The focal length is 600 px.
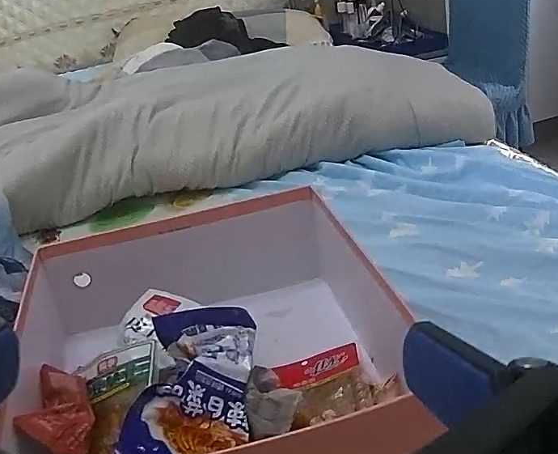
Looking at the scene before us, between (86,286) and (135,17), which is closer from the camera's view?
(86,286)

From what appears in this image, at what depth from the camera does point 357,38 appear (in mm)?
2009

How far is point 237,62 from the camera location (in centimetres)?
119.0

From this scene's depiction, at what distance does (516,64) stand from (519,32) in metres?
0.10

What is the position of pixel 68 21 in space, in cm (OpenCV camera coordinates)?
(-71.7, -70.6, 189.4)

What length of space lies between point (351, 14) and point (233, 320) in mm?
1890

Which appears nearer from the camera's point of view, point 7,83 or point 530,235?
point 530,235

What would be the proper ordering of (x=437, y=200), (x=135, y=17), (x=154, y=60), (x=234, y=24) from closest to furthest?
(x=437, y=200)
(x=154, y=60)
(x=234, y=24)
(x=135, y=17)

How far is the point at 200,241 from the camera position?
64.1 cm

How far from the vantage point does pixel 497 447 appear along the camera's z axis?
0.07 meters

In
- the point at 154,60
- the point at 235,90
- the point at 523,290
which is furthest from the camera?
the point at 154,60

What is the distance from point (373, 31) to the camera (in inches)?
79.94

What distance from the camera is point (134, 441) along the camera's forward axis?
38.6cm

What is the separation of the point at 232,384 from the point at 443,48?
68.70 inches

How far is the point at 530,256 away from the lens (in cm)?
65.9

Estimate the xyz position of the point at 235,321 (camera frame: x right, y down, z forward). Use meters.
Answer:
(-0.034, 0.077, 0.486)

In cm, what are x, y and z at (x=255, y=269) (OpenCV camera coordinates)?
(-2.6, 4.8, 67.0)

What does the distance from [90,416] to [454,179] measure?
0.60 metres

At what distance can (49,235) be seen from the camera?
0.88 meters

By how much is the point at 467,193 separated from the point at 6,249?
629 millimetres

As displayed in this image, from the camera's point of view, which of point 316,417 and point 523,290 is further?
point 523,290

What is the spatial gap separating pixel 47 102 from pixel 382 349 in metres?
0.87

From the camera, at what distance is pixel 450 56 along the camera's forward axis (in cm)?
190.9
